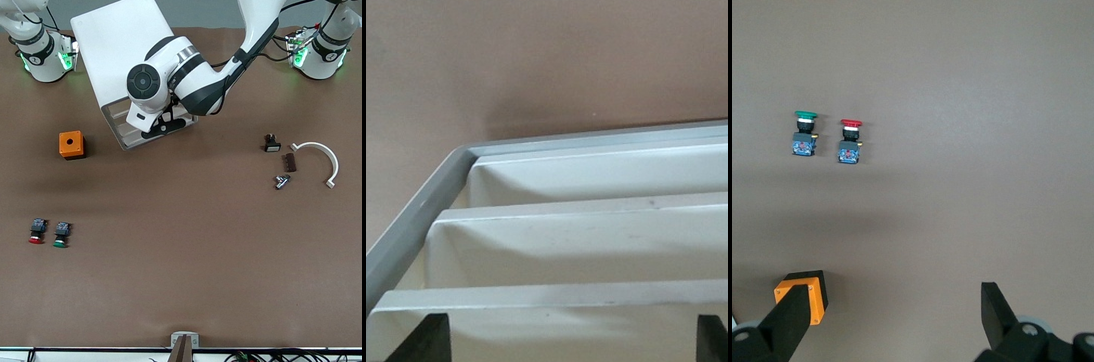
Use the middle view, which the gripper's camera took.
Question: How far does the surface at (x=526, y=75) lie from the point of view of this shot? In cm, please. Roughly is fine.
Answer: 30 cm

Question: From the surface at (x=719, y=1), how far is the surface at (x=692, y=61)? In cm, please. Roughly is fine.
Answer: 4 cm

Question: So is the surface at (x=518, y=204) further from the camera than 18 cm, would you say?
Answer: yep

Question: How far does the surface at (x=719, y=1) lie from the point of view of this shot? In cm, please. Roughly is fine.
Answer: 24 cm

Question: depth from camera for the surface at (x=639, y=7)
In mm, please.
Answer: 257 mm

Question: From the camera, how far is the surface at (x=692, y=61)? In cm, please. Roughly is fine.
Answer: 27 cm

